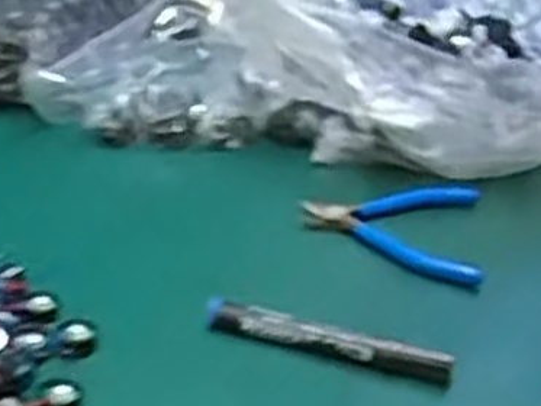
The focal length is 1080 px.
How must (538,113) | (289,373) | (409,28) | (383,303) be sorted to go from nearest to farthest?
(289,373), (383,303), (538,113), (409,28)

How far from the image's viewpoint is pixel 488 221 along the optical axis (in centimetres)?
74.5

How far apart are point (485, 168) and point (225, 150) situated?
0.617 ft

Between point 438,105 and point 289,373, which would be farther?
point 438,105

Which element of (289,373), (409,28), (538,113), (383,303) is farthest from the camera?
(409,28)

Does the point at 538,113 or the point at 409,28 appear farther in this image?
the point at 409,28

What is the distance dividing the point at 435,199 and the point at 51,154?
281 mm

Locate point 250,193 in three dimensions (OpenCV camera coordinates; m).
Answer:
(-0.015, -0.007, 0.795)

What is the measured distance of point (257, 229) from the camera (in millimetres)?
801

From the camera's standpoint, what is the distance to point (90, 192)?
2.617ft

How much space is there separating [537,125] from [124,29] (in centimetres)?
34.1

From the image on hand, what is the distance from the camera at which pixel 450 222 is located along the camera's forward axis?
0.730 m

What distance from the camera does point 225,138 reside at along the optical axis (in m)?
0.787

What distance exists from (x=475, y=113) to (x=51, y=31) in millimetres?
323

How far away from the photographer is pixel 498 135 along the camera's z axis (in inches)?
29.94

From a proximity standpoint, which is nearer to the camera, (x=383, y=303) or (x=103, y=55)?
(x=383, y=303)

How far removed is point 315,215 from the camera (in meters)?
0.709

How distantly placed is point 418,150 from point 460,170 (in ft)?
0.107

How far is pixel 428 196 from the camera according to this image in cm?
73.2

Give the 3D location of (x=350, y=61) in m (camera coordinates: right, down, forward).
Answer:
(0.055, -0.097, 0.740)

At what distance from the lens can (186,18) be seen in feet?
3.108

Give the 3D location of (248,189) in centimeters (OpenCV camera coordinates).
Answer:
(-1.6, -1.0, 79.4)

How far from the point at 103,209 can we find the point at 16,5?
169mm
